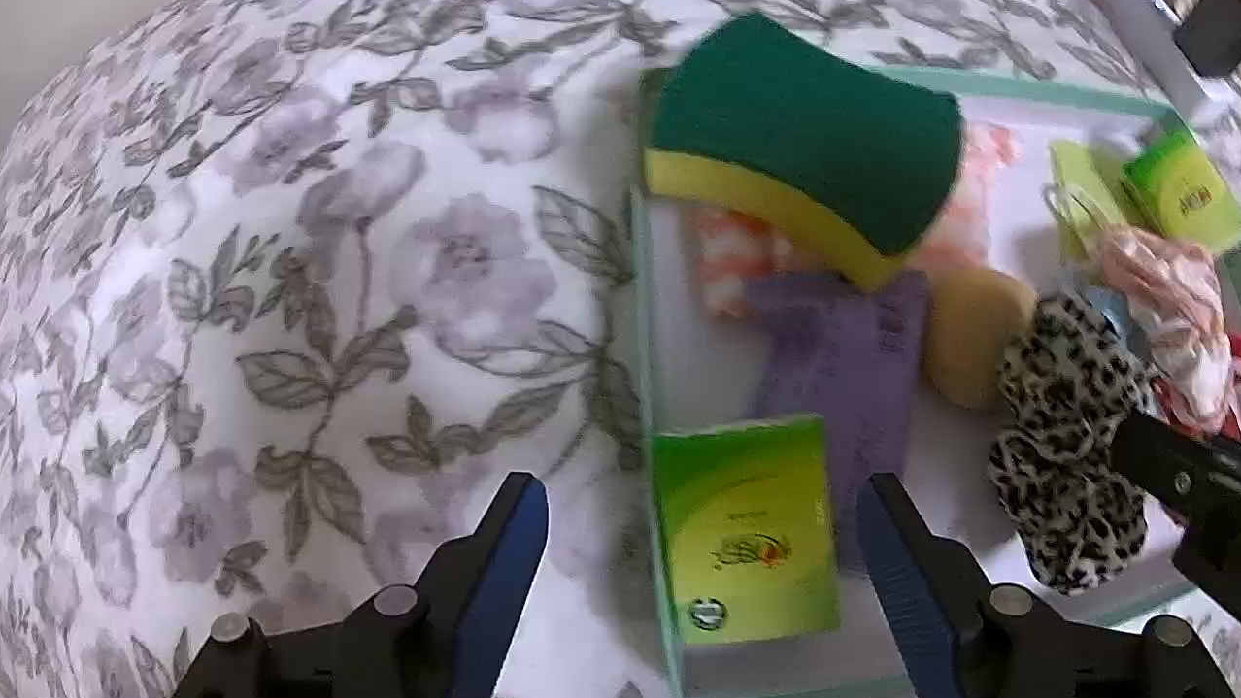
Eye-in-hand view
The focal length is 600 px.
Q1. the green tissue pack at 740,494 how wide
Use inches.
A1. Close to 1.8 in.

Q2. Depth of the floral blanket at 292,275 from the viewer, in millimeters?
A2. Looks like 223 mm.

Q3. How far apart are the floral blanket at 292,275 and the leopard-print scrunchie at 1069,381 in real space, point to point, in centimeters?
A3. It's about 30.3 cm.

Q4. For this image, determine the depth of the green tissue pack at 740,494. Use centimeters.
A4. Estimated at 15.4 cm.

